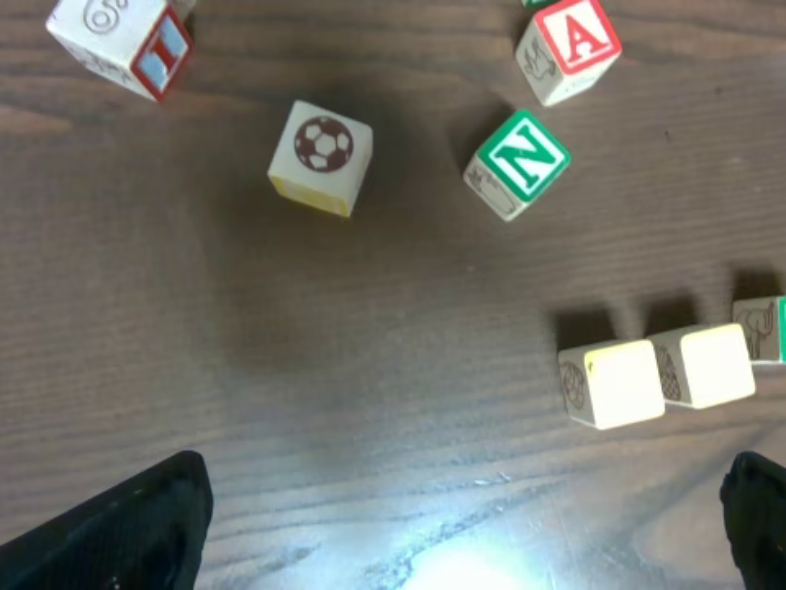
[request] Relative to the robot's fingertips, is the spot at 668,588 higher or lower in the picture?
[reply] lower
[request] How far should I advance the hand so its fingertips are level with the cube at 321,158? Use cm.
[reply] 12.5cm
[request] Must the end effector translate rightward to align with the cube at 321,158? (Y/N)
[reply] N
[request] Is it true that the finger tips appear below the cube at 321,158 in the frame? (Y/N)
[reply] Y
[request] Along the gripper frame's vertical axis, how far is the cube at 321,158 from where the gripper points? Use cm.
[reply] up: 3.2cm
